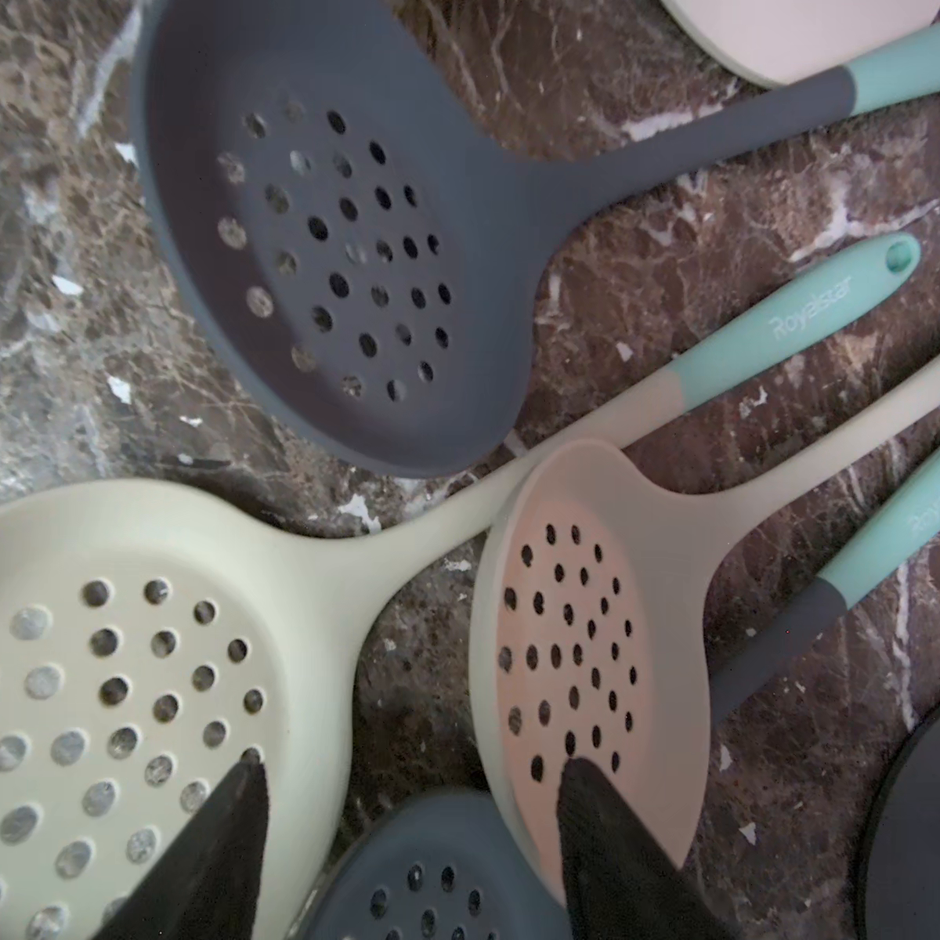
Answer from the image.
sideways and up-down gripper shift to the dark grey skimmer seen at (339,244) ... 17mm to the left; 80mm up
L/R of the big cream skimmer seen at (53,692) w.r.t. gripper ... Left
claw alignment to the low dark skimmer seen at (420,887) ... 3mm to the right; 65mm down
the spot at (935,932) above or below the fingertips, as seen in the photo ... Below
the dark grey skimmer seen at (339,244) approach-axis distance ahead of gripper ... 68mm
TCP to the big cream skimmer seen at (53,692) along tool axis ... 16mm
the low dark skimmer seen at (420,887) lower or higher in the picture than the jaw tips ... Lower
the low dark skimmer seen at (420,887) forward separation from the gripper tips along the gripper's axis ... 18mm
